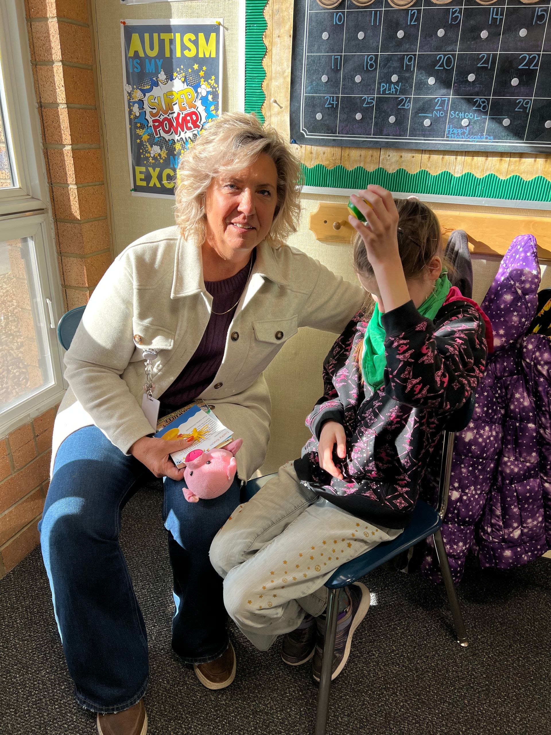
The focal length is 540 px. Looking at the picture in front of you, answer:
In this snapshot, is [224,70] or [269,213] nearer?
[269,213]

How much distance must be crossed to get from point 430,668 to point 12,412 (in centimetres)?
156

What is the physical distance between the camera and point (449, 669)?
5.14ft

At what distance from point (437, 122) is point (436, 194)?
0.20m

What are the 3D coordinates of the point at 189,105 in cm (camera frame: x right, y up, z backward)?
(-29, 89, -183)

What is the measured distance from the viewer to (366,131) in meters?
1.65

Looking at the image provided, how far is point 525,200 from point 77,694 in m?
1.81

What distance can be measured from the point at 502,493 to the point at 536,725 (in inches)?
23.5

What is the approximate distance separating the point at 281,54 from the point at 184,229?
68 centimetres

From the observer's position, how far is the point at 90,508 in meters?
1.35

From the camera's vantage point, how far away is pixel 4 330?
1.89m

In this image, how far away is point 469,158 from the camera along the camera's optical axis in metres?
1.58

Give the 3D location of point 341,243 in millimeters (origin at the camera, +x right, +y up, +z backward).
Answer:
(221, 416, -1816)

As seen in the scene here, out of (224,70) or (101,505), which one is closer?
(101,505)

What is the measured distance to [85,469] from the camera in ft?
4.68

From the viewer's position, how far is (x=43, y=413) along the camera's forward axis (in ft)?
6.48

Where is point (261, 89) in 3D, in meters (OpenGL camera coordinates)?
(-0.04, 0.90, -1.75)

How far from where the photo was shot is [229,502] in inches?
57.1

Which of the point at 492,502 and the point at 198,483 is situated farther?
the point at 492,502

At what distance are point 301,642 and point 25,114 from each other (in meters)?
1.90

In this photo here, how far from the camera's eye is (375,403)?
4.37 feet
